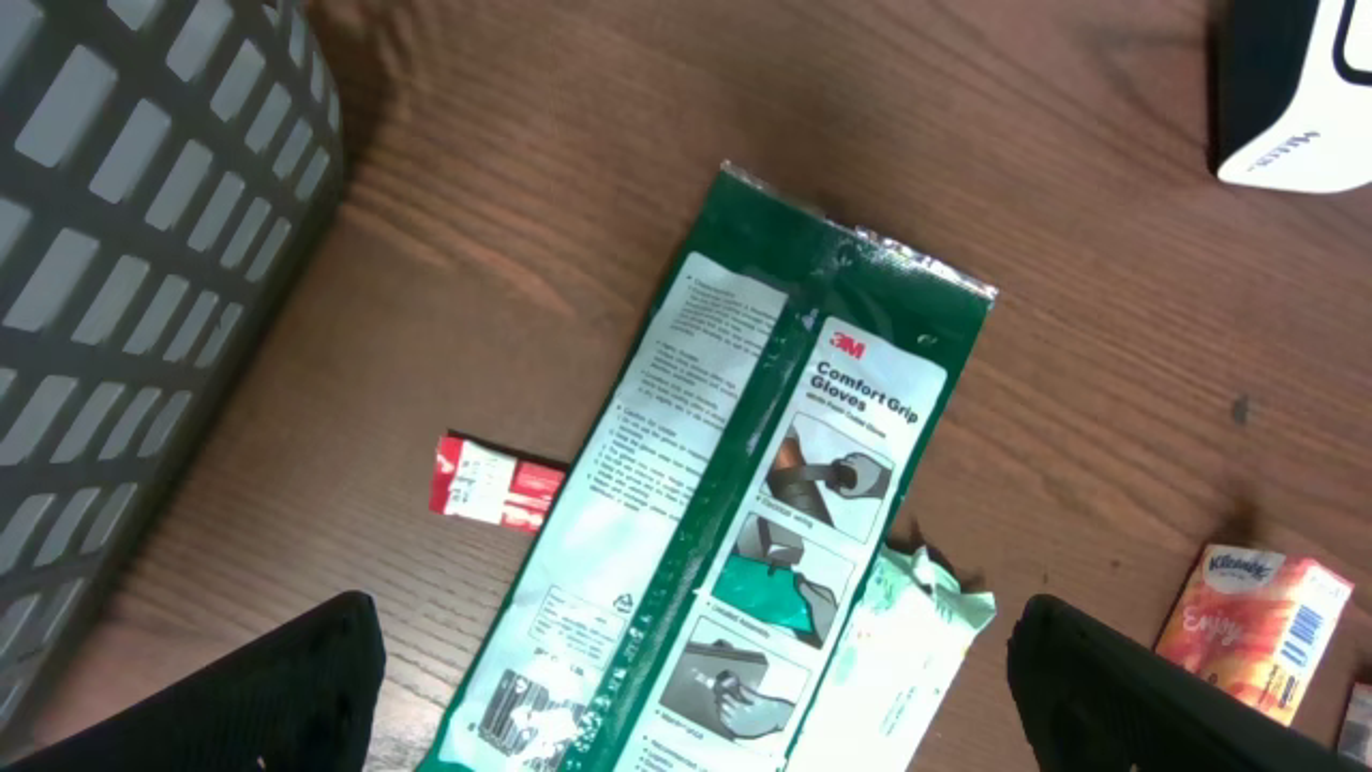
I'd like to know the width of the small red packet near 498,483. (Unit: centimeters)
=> 3.2 centimeters
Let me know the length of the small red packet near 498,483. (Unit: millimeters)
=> 52 millimeters
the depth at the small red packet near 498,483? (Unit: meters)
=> 0.304 meters
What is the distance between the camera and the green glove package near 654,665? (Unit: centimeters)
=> 28.3 centimeters
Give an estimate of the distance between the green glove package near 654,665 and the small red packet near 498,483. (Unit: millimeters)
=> 102 millimeters
